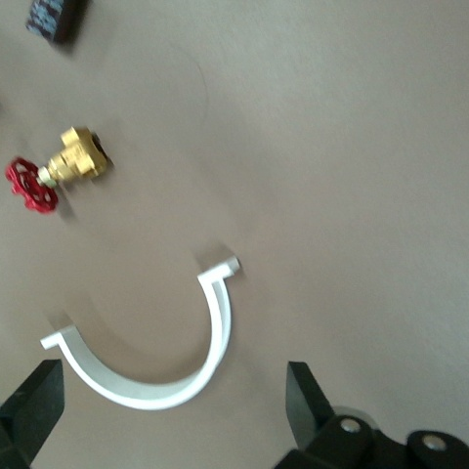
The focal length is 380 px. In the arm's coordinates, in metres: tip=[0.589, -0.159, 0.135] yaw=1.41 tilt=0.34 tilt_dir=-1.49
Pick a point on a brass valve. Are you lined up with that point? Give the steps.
Brass valve: at (81, 158)
Spot straight below the gripper: (243, 288)
Offset right in the image ≈ -0.124 m
Offset up in the image ≈ 0.102 m
Image right, in the arm's axes = (cos(yaw), sin(yaw)) = (cos(1.41), sin(1.41)) = (0.160, 0.987)
Image up, in the arm's axes = (-sin(yaw), cos(yaw)) = (-0.987, 0.160)
Move = offset right × image right + offset up × image up = -0.124 × (0.160, 0.987) + 0.102 × (-0.987, 0.160) = (-0.121, -0.106) m
Goal = tip + move = (0.589, -0.159) + (-0.121, -0.106) = (0.468, -0.265) m
Distance to move = √((-0.121)² + (-0.106)²) = 0.161 m
Lined up (within 0.02 m)? 0.161 ≥ 0.02, so no
